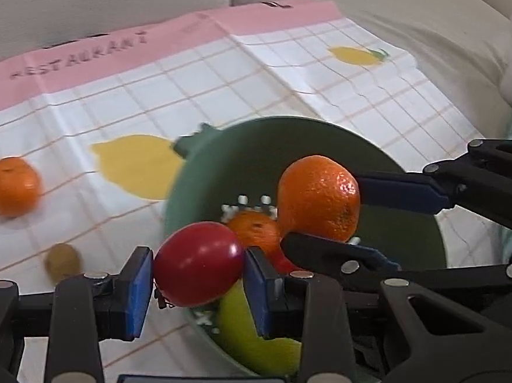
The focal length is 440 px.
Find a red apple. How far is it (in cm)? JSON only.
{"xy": [198, 263], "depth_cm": 13.8}
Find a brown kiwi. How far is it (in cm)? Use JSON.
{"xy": [63, 259], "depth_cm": 28.3}
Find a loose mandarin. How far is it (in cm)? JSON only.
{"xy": [11, 185], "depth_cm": 30.1}
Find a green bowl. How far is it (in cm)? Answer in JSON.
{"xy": [381, 161], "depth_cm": 31.1}
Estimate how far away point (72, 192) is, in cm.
33.9
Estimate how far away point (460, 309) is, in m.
0.078
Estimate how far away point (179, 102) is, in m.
0.432
